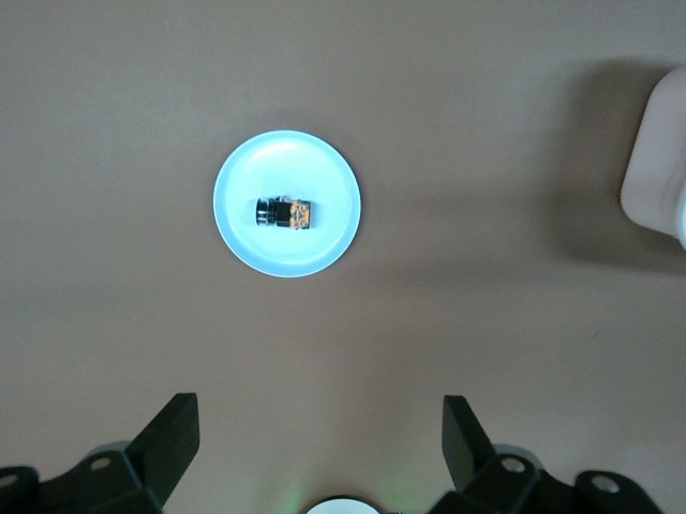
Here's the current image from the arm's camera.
Give me the position of the switch, taking the gripper's closed fingertip point as the reference, in inches along the camera axes (x right, y down, z forward).
-2.6, -4.8, 13.7
